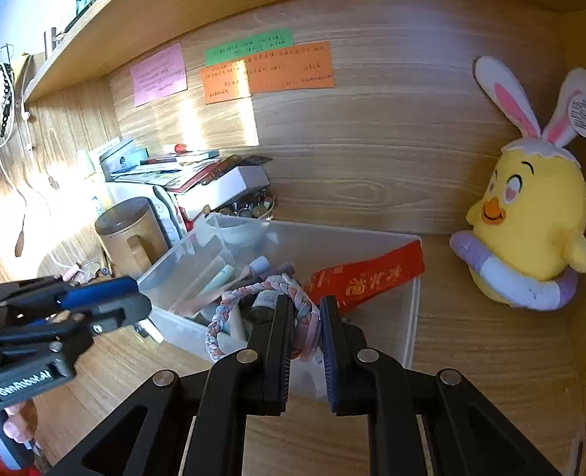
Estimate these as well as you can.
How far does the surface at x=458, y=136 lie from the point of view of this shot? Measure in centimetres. 27.3 cm
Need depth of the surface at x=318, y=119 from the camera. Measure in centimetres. 33.6 cm
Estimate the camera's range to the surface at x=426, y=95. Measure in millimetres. 263 mm
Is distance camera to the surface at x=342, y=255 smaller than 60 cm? yes
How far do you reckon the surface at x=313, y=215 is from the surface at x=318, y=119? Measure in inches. 5.9 in
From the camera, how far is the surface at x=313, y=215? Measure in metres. 0.421 m
